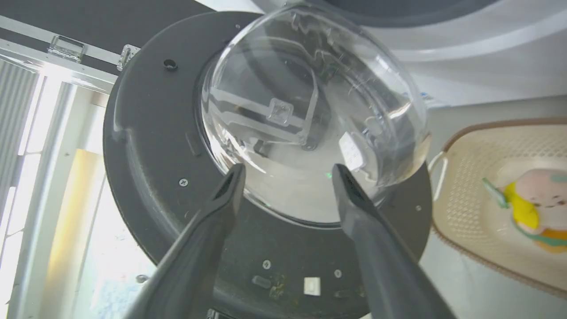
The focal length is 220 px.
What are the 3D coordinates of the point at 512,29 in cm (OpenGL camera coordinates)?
(26.8, 14.7, -23.3)

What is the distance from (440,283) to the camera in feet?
1.715

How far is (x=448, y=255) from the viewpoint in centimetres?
51.5

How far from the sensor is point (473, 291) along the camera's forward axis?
449 millimetres

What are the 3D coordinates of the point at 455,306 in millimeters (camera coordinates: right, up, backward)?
(402, -345, -475)

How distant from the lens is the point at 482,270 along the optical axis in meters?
0.445

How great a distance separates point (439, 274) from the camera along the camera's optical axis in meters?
0.527

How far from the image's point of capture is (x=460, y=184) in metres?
0.448

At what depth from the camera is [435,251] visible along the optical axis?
0.548 m

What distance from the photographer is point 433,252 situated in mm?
552

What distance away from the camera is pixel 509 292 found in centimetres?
39.0

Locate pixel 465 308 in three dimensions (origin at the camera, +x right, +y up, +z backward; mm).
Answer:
(409, -337, -456)
